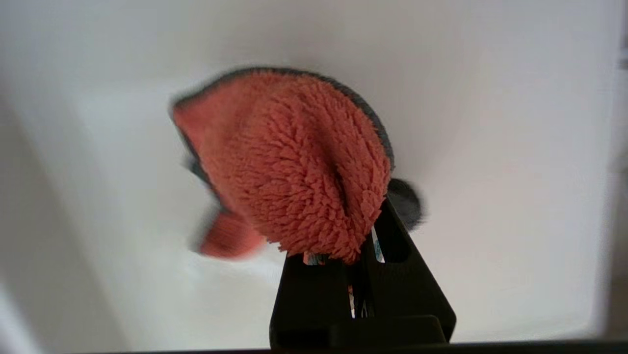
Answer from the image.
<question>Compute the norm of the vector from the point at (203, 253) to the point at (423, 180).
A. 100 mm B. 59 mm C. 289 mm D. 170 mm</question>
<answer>D. 170 mm</answer>
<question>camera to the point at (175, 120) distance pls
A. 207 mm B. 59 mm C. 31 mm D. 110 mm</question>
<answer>A. 207 mm</answer>
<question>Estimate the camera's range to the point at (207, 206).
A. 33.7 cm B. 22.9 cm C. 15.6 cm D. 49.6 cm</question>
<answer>B. 22.9 cm</answer>
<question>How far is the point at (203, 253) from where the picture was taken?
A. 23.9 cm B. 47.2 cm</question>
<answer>A. 23.9 cm</answer>
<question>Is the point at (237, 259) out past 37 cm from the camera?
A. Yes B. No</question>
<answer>B. No</answer>
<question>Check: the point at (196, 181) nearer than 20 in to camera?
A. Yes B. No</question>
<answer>A. Yes</answer>
